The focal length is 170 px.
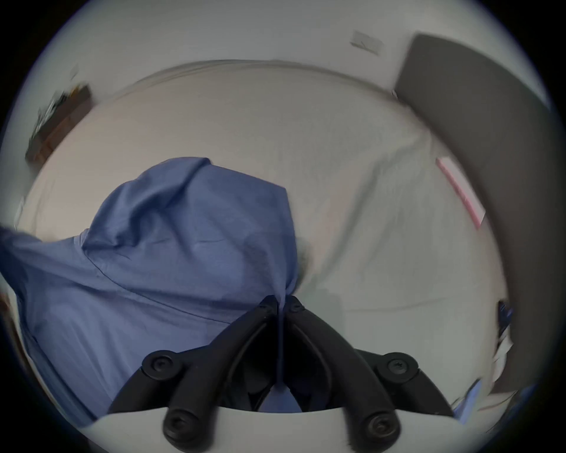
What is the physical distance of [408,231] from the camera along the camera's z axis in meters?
0.167

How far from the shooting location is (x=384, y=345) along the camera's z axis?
0.353 feet

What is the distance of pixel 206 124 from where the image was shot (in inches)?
8.59

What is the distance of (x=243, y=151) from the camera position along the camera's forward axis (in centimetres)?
19.1

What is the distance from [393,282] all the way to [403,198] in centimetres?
12.5

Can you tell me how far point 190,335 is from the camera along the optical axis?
0.322 ft

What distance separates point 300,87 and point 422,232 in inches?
17.87

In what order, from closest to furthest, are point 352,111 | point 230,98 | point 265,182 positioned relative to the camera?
point 265,182
point 230,98
point 352,111

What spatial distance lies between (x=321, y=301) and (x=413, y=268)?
0.118 m

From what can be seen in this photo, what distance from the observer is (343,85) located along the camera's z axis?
0.448 m

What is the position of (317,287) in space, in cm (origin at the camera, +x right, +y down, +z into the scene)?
(2.8, 4.9, 12.8)

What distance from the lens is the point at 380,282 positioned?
13.5cm

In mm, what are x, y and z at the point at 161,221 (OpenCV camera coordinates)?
(-116, -5, 132)

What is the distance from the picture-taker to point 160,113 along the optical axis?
0.245 metres

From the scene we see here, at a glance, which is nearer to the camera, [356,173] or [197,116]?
[356,173]

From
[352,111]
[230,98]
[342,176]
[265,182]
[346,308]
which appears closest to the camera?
[346,308]

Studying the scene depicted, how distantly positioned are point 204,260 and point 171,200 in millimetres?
73

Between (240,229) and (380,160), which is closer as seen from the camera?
(240,229)

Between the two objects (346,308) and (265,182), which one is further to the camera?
(265,182)

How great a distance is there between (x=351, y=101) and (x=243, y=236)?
47.2cm

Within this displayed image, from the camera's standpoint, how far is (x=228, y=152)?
18.8 centimetres

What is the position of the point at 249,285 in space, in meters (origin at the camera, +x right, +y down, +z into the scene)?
(-0.025, 0.043, 0.117)

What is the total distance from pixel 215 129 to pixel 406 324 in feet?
1.137
